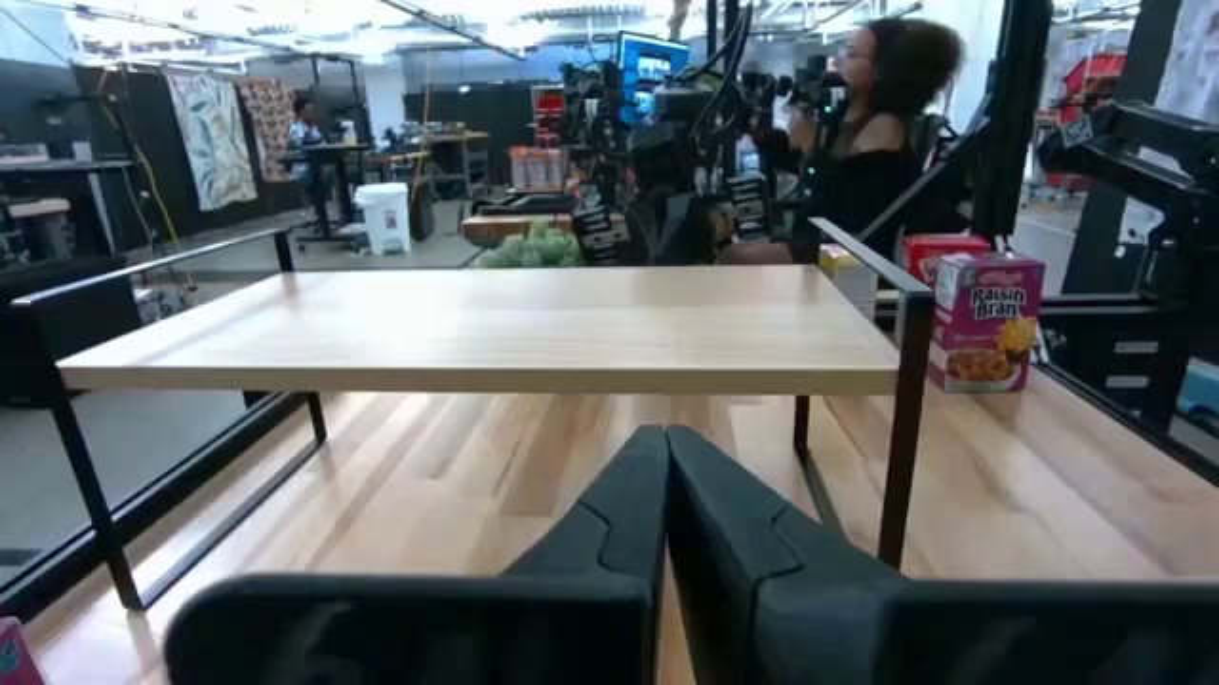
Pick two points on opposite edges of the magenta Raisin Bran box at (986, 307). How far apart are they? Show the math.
True span ≈ 12.7 cm
Edge pixels: (980, 390), (991, 253)
Span in pixels = √((991 − 980)² + (390 − 253)²) = 137 px
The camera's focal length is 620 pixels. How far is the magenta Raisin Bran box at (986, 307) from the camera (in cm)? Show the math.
Depth = focal length × true span ÷ span in pixels = 620 × 12.7 ÷ 137 = 57.5 cm
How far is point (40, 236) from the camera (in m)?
3.131
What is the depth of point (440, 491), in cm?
45.7
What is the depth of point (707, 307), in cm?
35.8
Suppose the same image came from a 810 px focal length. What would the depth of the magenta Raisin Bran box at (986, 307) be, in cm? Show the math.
Depth = focal length × true span ÷ span in pixels = 810 × 12.7 ÷ 137 = 75.1 cm
